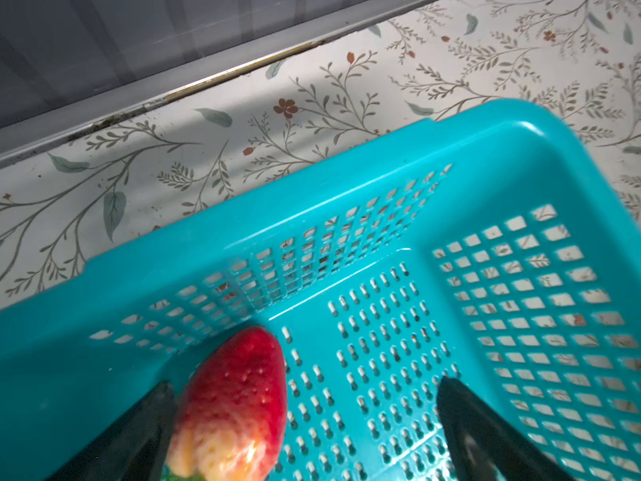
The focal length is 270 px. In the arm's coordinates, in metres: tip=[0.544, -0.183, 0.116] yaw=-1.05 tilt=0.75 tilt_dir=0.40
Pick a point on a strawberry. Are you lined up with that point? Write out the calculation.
Strawberry: at (232, 400)
Spot straight below the gripper: (289, 361)
Gap right in the picture ≈ -0.032 m
Gap up in the picture ≈ -0.011 m
Picture right, in the arm's axes = (cos(yaw), sin(yaw)) = (cos(-1.05), sin(-1.05)) = (0.498, -0.867)
Picture up, in the arm's axes = (-sin(yaw), cos(yaw)) = (0.867, 0.498)
Move = gap right · picture right + gap up · picture up = -0.032 · (0.498, -0.867) + (-0.011) · (0.867, 0.498) = (-0.025, 0.022) m
Goal = tip + move = (0.544, -0.183) + (-0.025, 0.022) = (0.519, -0.161) m
Length of the move = √((-0.025)² + 0.022²) = 0.033 m
Lined up (within 0.02 m)? 0.033 ≥ 0.02, so no
